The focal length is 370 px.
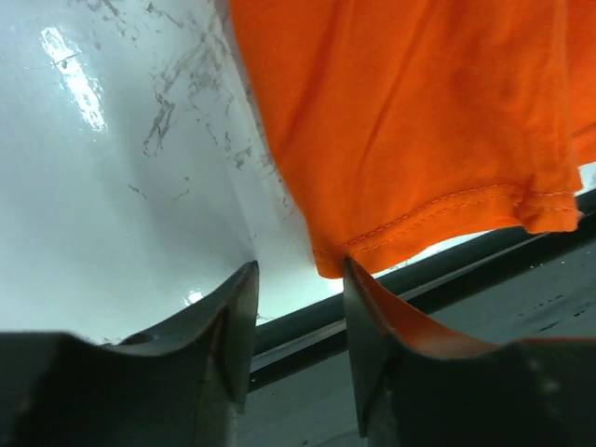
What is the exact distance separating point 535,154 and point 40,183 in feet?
0.58

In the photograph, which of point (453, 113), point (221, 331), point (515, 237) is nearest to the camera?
point (221, 331)

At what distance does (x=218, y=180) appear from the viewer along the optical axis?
0.423 ft

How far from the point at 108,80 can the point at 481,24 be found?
123 millimetres

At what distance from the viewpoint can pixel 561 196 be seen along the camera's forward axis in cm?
14.8

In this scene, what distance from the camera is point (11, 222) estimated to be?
0.11 m

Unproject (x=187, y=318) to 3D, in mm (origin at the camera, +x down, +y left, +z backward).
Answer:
(23, 28, -90)

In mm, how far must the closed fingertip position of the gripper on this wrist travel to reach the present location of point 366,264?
29

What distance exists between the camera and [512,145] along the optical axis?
5.71 inches

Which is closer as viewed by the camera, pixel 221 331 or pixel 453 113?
pixel 221 331

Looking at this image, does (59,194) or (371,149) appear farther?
(371,149)

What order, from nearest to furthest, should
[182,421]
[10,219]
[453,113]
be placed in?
[182,421], [10,219], [453,113]

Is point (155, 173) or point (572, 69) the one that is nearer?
point (155, 173)

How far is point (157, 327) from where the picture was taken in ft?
0.28

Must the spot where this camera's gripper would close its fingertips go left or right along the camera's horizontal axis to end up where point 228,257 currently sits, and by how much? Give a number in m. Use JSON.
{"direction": "left", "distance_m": 0.028}

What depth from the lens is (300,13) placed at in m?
0.11

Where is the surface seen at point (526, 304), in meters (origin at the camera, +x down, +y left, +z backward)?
(0.051, -0.143, -0.231)

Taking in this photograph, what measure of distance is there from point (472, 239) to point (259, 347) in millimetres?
121

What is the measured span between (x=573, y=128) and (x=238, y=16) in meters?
0.15

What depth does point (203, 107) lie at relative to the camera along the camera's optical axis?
0.12 meters

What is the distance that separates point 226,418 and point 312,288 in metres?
0.08

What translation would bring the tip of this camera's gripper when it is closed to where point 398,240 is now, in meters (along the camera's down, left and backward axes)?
(-0.012, -0.042, -0.006)

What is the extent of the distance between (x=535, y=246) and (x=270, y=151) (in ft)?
0.57

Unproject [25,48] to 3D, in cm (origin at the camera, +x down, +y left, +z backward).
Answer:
(-4.6, 7.3, -9.5)

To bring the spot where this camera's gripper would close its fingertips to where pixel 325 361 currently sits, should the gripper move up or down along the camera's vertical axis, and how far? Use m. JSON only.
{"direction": "down", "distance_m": 0.053}

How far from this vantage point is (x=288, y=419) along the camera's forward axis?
20.2cm

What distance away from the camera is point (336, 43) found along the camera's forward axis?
113 mm
